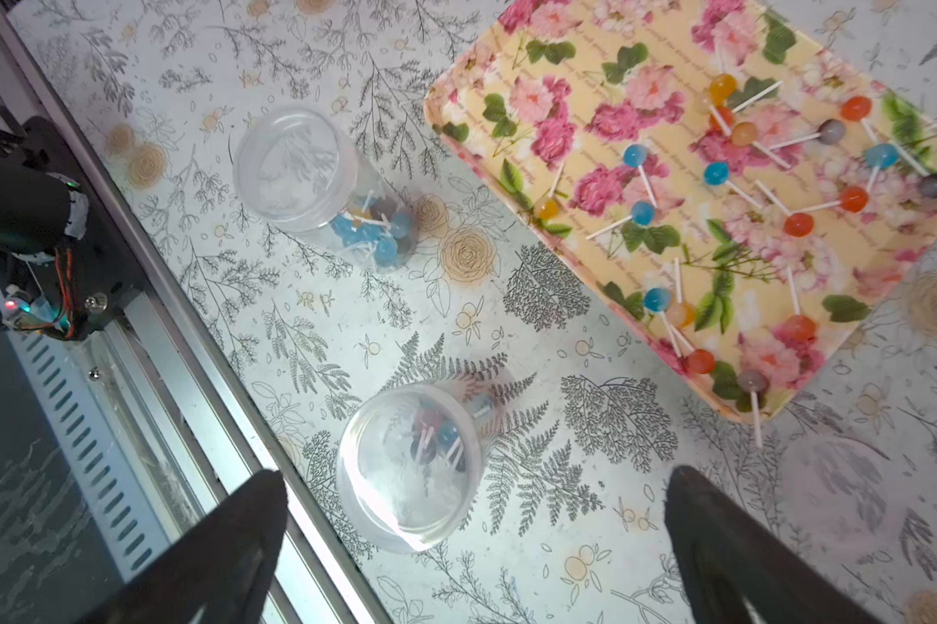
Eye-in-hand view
**Question:** How would you describe where the floral tray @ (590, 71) is, relative to the fingers, on all three gripper axes?
**Answer:** 3.3 in right / 3.2 in up / 10.2 in forward

**Question:** Does the jar @ (305, 181) lie closer than 10 in to the tips of the claw? Yes or no?
**Answer:** Yes

